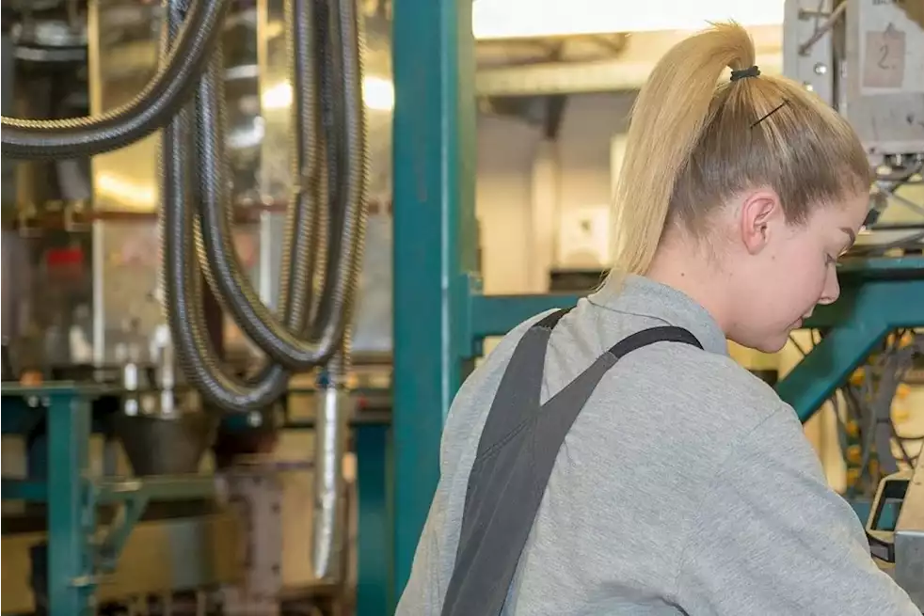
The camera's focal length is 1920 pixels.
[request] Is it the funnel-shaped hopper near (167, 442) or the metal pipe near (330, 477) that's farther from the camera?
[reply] funnel-shaped hopper
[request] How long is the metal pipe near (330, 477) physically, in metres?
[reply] 0.31
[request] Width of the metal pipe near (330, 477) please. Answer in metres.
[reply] 0.04
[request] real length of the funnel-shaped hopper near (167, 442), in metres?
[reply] 0.20
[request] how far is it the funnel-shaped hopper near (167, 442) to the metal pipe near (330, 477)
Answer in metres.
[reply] 1.44
